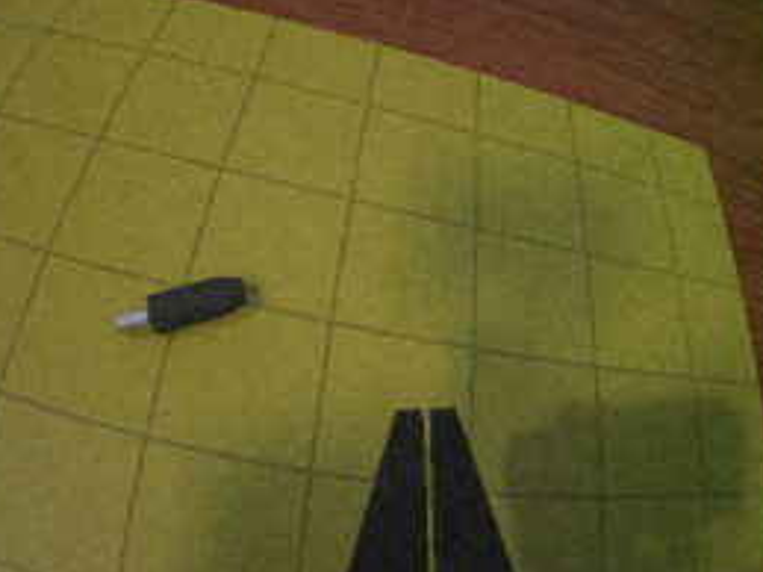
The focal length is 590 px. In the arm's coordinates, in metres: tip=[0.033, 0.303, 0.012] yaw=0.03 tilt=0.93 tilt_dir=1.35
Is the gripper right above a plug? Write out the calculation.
Plug: at (184, 305)
Where the gripper would land if lowered vertically: (349, 482)
Gap right in the picture ~ -0.050 m
Gap up in the picture ~ 0.043 m
Picture right, in the arm's axes = (cos(yaw), sin(yaw)) = (cos(0.03), sin(0.03)) = (1.000, 0.030)
Picture up, in the arm's axes = (-sin(yaw), cos(yaw)) = (-0.030, 1.000)
Move = gap right * picture right + gap up * picture up = -0.050 * (1.000, 0.030) + 0.043 * (-0.030, 1.000) = (-0.051, 0.041) m
Target = tip + move = (0.033, 0.303) + (-0.051, 0.041) = (-0.018, 0.344) m
Length of the move = sqrt((-0.051)**2 + 0.041**2) = 0.065 m
Lined up (within 0.02 m)? 0.065 >= 0.02, so no
